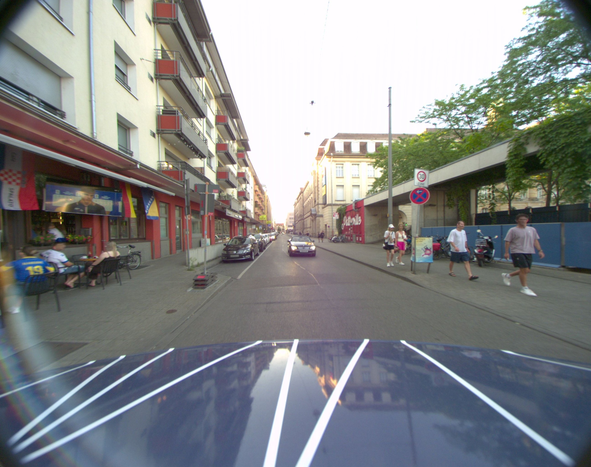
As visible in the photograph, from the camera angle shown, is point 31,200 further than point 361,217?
No

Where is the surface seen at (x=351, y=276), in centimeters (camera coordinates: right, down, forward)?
(205, 154, 779)

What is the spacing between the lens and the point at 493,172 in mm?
10364

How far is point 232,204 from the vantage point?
21.2 metres

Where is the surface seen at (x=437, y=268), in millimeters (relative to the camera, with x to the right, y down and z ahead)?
(5870, 1368, 8664)

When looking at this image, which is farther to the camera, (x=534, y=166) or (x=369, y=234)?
(x=369, y=234)

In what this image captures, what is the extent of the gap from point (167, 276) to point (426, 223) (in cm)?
1546

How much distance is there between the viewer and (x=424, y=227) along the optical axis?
13.7 meters

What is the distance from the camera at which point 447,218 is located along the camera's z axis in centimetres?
1439

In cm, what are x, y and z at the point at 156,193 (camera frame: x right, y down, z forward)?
(-612, -185, 903)

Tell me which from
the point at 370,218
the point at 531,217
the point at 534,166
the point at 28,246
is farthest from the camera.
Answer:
the point at 370,218

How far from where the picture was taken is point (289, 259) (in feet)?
41.4

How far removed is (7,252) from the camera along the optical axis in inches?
226

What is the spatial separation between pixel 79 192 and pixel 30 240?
1754mm

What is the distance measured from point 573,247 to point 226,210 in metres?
21.0

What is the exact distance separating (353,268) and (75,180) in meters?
10.7

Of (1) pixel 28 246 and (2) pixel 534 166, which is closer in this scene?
(1) pixel 28 246

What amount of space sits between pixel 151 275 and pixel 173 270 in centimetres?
106

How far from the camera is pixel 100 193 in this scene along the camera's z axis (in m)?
6.79

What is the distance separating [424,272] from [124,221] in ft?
42.7

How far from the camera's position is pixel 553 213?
32.5 ft

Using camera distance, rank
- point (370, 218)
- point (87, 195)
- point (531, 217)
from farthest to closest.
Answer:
point (370, 218), point (531, 217), point (87, 195)

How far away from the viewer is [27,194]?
5.09m
